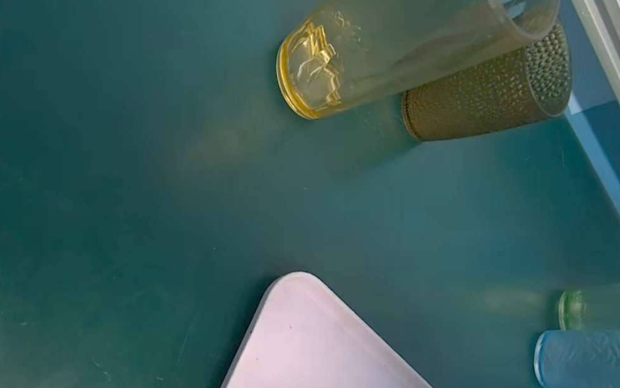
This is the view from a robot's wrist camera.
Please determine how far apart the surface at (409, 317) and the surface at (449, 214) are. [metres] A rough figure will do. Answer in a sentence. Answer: As the crow flies, the surface at (409, 317) to the surface at (449, 214) is 0.11 m.
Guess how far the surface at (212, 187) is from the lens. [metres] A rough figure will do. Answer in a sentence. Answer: The surface at (212, 187) sits 0.27 m from the camera.
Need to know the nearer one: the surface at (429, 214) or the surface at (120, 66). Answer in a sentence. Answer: When the surface at (429, 214) and the surface at (120, 66) are compared by distance to the camera, the closer is the surface at (120, 66).
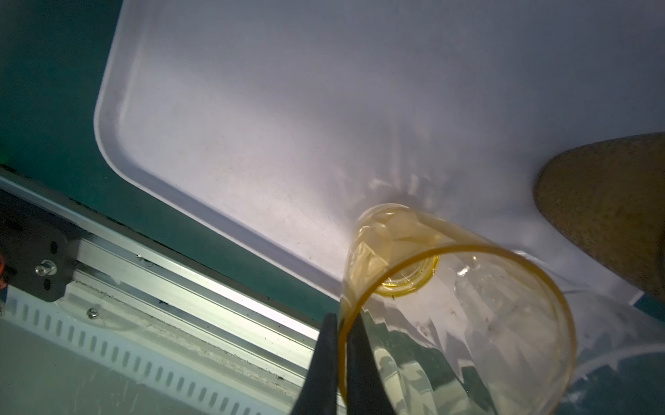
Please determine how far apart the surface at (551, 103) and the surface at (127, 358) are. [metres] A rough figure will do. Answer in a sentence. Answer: As the crow flies, the surface at (551, 103) to the surface at (127, 358) is 0.39 m.
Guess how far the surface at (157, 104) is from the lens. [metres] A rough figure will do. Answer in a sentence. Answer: The surface at (157, 104) sits 0.17 m from the camera.
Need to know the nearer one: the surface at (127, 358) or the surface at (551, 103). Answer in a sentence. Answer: When the surface at (127, 358) and the surface at (551, 103) are compared by distance to the camera, the closer is the surface at (551, 103).
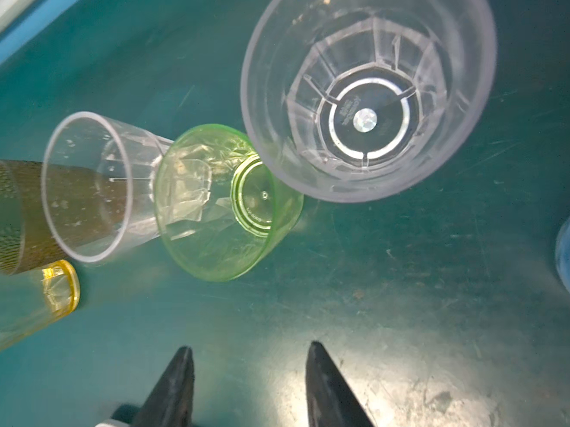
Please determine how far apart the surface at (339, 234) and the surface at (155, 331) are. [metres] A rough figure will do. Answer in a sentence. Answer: As the crow flies, the surface at (339, 234) to the surface at (155, 331) is 0.19 m.
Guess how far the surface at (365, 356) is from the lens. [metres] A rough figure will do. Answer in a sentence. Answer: The surface at (365, 356) sits 0.20 m from the camera.
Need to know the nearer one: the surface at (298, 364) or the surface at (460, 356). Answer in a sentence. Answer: When the surface at (298, 364) and the surface at (460, 356) are compared by distance to the camera, the closer is the surface at (460, 356).
